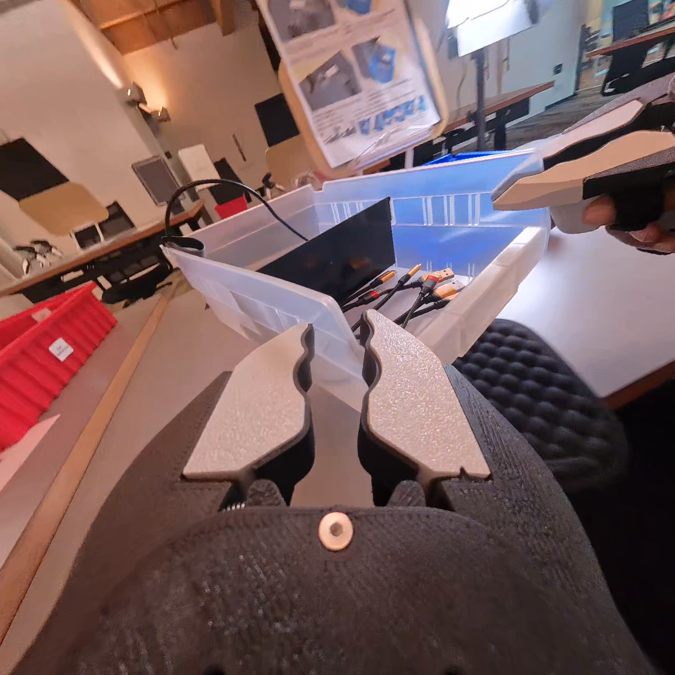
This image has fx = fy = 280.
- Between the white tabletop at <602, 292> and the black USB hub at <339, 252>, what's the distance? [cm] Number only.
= 29.1
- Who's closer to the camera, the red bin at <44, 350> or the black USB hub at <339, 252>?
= black USB hub
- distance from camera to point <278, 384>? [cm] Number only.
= 8.7
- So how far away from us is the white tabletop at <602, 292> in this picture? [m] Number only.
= 0.308
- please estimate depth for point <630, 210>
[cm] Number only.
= 18.4
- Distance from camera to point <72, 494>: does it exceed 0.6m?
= No
